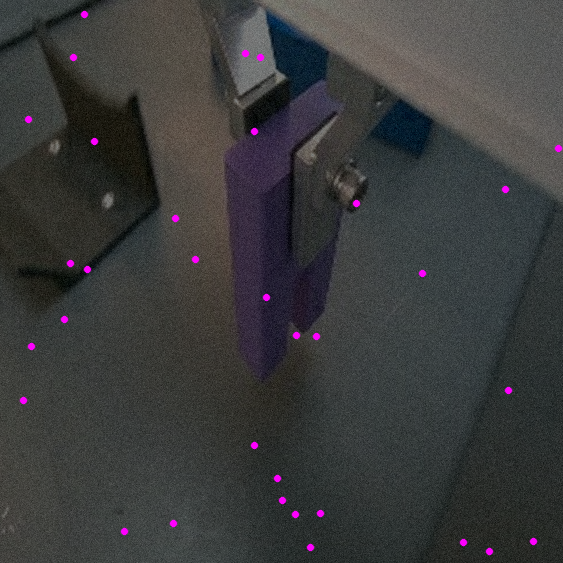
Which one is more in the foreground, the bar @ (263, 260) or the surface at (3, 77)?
bar @ (263, 260)

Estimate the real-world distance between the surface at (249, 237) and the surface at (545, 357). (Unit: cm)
19

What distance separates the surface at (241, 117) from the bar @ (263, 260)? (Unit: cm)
4

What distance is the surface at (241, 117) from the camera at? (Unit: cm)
13

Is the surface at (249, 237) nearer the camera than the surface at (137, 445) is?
Yes

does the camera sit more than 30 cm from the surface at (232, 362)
No

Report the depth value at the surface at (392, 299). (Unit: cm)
26

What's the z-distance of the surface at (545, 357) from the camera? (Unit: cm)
21

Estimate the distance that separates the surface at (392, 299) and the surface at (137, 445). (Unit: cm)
18

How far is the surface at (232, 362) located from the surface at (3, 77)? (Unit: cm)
35

